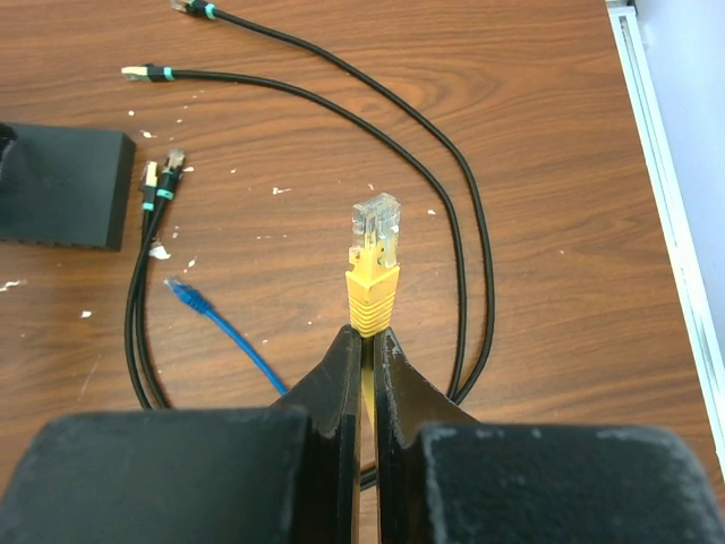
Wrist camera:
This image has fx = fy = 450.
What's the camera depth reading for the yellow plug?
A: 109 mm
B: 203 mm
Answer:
A
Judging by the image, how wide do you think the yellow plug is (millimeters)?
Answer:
14 mm.
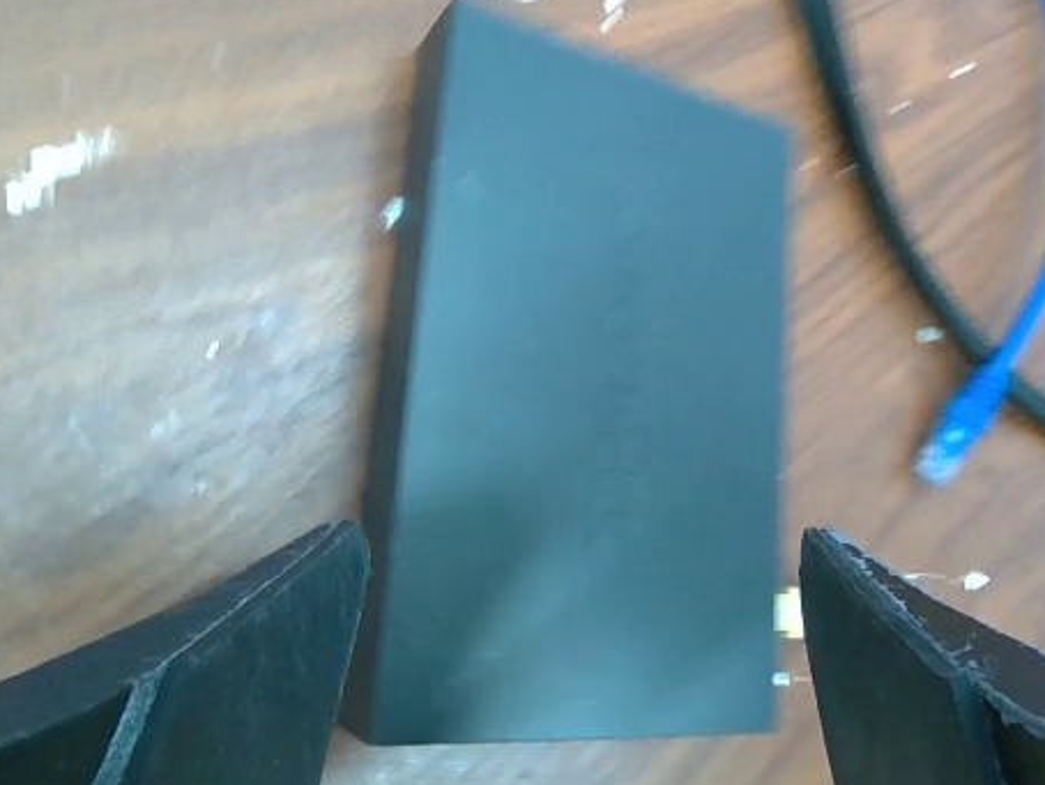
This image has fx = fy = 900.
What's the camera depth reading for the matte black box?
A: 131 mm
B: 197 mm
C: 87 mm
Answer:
B
